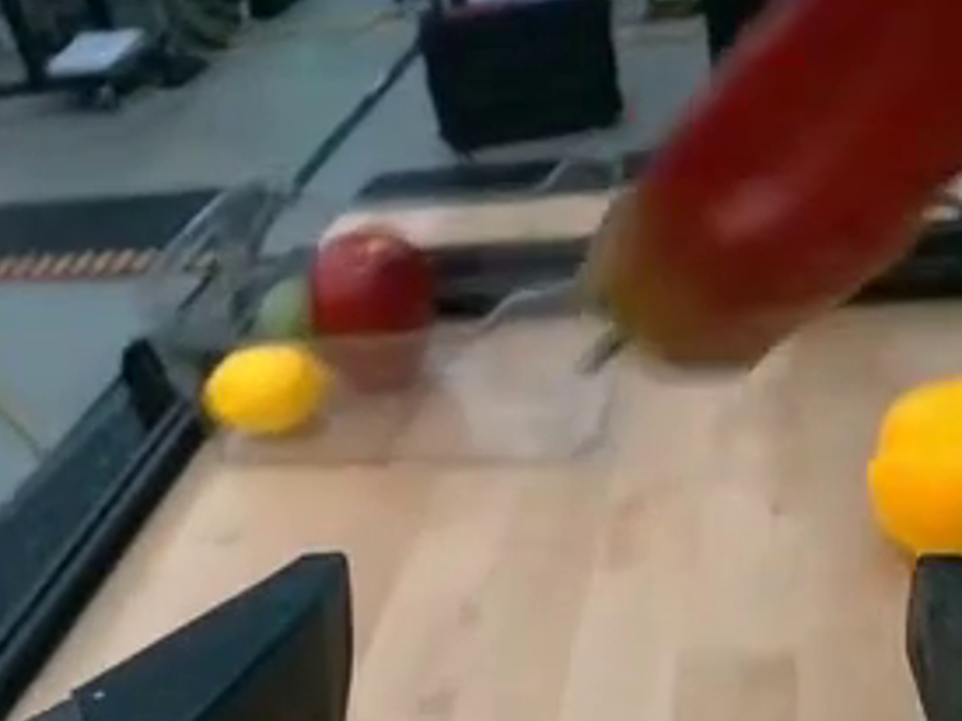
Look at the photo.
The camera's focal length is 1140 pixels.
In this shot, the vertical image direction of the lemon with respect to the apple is down.
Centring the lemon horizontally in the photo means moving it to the right.
